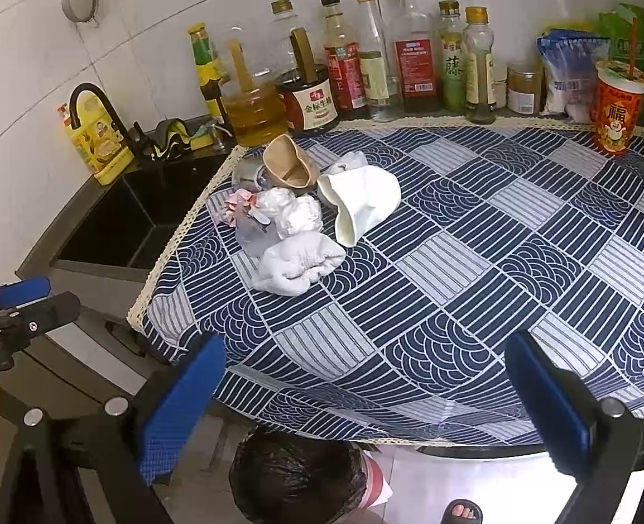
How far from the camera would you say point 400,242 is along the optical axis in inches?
14.93

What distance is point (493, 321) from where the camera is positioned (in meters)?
0.284

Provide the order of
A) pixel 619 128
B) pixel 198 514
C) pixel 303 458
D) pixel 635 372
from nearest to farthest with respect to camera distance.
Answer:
1. pixel 635 372
2. pixel 619 128
3. pixel 303 458
4. pixel 198 514

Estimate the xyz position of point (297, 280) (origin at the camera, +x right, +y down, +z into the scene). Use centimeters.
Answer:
(-2.5, 1.8, 34.5)

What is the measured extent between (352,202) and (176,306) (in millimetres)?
255

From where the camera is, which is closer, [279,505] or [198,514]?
[279,505]

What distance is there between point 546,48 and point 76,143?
106.6cm

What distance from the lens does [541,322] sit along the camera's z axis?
0.265m

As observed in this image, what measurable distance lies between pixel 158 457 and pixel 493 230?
1.230 ft

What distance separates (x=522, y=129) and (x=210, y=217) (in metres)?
0.524

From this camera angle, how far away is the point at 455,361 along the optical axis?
0.271m

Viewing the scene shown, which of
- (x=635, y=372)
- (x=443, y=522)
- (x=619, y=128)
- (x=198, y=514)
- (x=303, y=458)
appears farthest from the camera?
(x=198, y=514)

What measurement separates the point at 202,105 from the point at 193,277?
0.524m

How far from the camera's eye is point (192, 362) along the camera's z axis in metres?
0.097

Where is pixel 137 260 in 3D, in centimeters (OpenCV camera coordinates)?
(-50.9, 0.2, 84.2)

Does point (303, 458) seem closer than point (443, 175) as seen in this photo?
No

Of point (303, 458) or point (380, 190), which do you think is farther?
point (303, 458)

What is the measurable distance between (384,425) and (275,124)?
56.1 centimetres

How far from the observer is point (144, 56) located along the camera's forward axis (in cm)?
66.1

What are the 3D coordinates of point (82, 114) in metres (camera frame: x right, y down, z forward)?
(-0.641, -0.363, 0.671)

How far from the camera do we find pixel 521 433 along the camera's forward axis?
379 millimetres

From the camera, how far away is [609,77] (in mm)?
294

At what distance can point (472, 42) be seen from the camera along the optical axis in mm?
409
